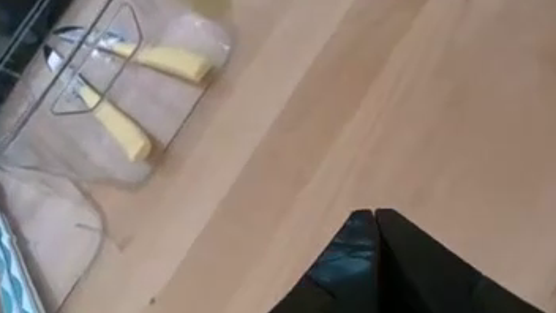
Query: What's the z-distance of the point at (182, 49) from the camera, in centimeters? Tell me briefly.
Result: The point at (182, 49) is at a depth of 40.5 centimeters.
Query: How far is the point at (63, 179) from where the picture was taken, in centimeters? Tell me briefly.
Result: The point at (63, 179) lies at roughly 42.7 centimeters from the camera.
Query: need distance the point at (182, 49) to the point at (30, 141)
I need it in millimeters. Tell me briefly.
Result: Measured in 3D, the distance from the point at (182, 49) to the point at (30, 141) is 173 millimeters.
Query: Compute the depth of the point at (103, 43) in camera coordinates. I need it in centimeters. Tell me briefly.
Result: The point at (103, 43) appears at a camera distance of 46.5 centimeters.
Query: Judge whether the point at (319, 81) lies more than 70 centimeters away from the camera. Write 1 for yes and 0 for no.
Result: 0
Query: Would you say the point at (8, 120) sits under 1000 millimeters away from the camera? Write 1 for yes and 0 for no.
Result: 1
